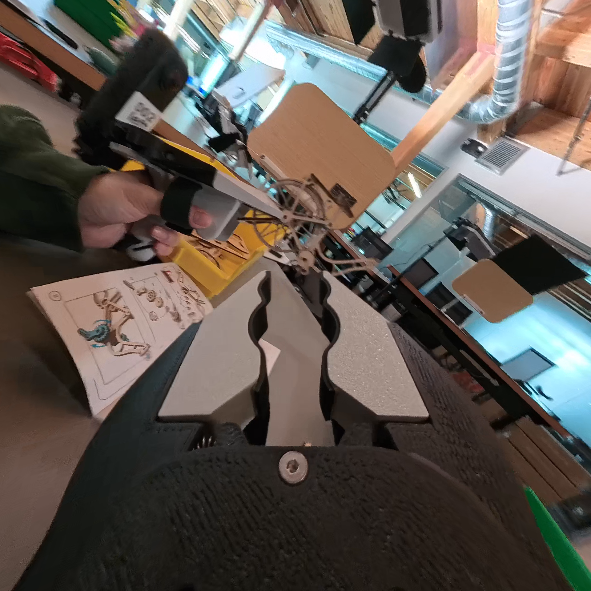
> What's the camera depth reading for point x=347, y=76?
4.93 metres.
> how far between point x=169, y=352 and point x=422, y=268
2.76 metres.
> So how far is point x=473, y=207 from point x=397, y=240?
1.12 metres.
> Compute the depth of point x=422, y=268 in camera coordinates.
2.49 metres.
